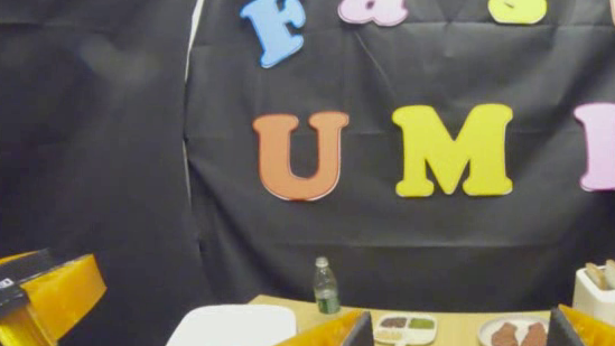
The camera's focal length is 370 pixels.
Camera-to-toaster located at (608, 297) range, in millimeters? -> 503 mm
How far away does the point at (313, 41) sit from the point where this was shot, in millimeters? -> 1143 mm
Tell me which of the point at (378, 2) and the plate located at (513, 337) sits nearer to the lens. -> the plate located at (513, 337)
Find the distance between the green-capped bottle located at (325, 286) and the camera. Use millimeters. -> 855 mm
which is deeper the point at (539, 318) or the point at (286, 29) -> the point at (286, 29)
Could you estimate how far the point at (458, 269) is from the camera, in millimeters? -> 977 mm
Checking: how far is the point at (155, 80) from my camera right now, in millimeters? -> 1185 mm
